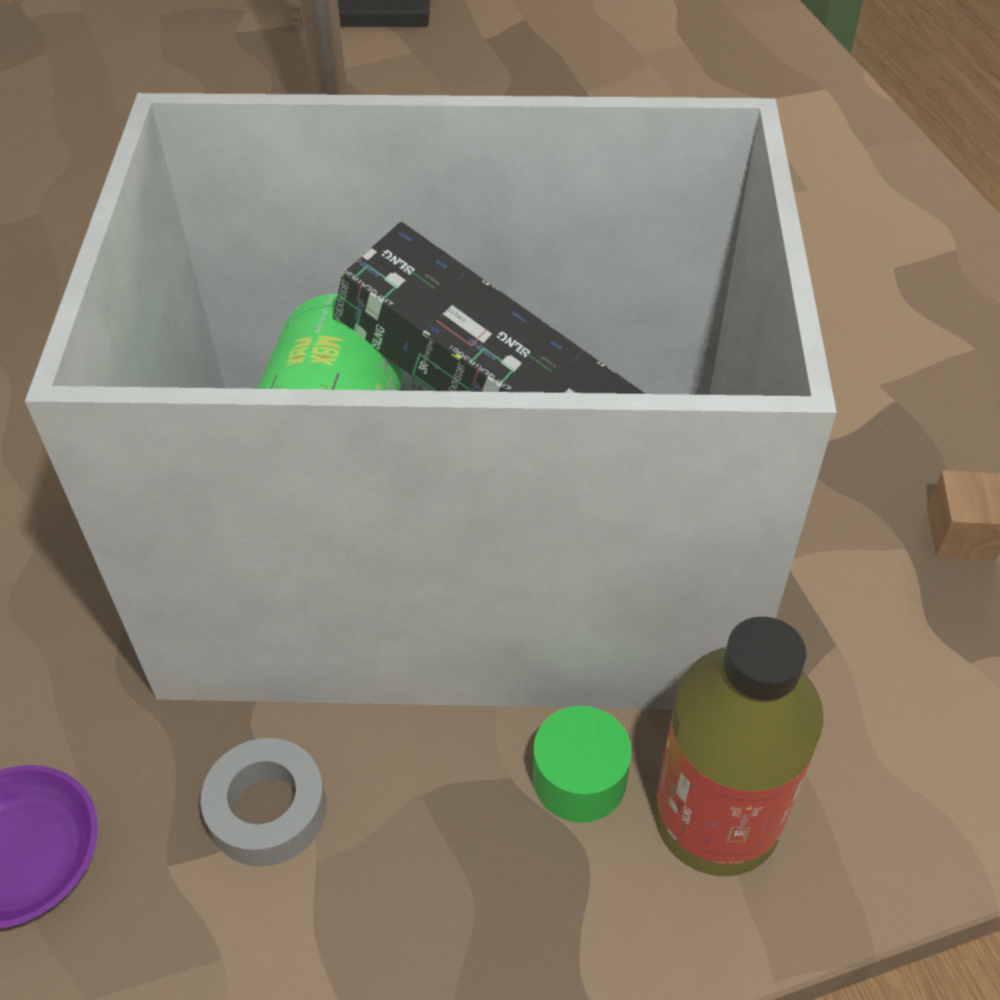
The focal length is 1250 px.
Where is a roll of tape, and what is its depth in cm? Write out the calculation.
Position in the image: (277, 832)
Edge pixels: (244, 743), (283, 861)
Apparent size = √((283 - 244)² + (861 - 743)²) = 124 px
True size ≈ 5.9 cm
Depth = focal length × true size / apparent size = 1250 × 5.9 / 124 = 59.5 cm
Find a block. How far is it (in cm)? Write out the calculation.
Position in the image: (966, 515)
Edge pixels: (963, 472), (963, 558)
Apparent size = 558 - 472 = 86 px
True size ≈ 4.7 cm
Depth = focal length × true size / apparent size = 1250 × 4.7 / 86 = 68.3 cm
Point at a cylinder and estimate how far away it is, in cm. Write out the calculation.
Position in the image: (581, 763)
Edge pixels: (579, 822), (584, 706)
Apparent size = √((584 - 579)² + (822 - 706)²) = 116 px
True size ≈ 5.4 cm
Depth = focal length × true size / apparent size = 1250 × 5.4 / 116 = 58.2 cm
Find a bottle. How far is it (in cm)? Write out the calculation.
Position in the image: (738, 749)
Edge pixels: (669, 730), (810, 761)
Apparent size = √((810 - 669)² + (761 - 730)²) = 144 px
True size ≈ 5.8 cm
Depth = focal length × true size / apparent size = 1250 × 5.8 / 144 = 50.3 cm
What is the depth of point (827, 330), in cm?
80.0
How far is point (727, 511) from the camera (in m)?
0.503
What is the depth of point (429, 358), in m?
0.584
